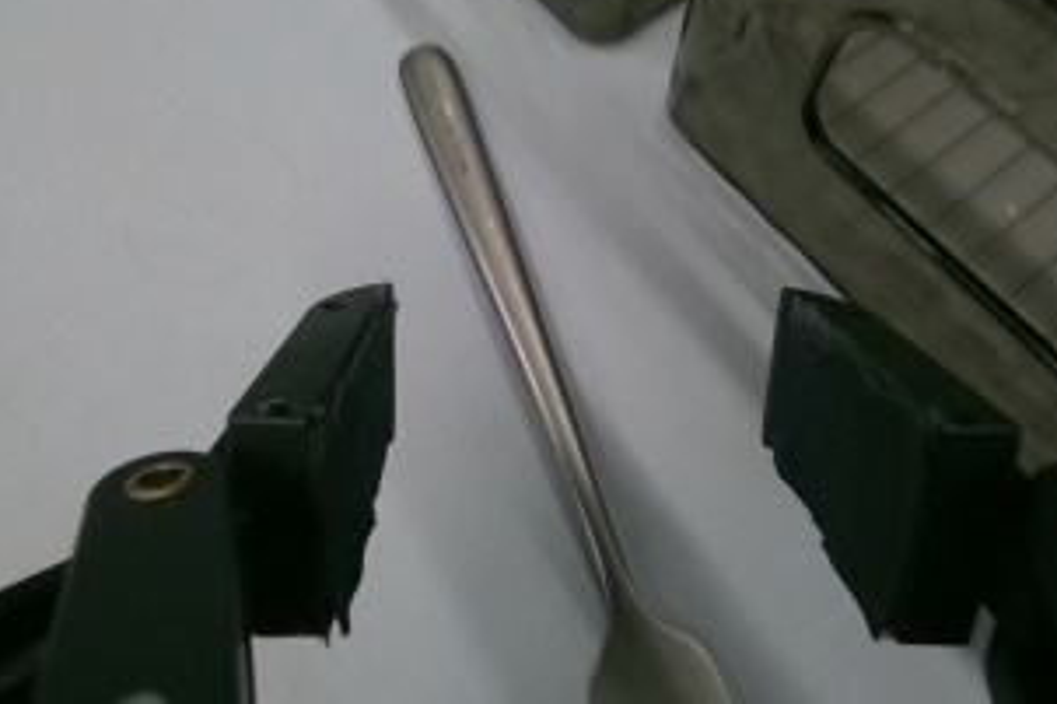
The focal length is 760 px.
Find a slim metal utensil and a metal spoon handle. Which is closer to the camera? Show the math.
Slim metal utensil: at (652, 667), depth: about 12.8 cm
Metal spoon handle: at (428, 68), depth: about 17.6 cm
Depths: 12.8 < 17.6
Closer to the camera: slim metal utensil
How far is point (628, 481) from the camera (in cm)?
14.1
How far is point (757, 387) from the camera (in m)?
0.147
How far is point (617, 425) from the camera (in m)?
0.145
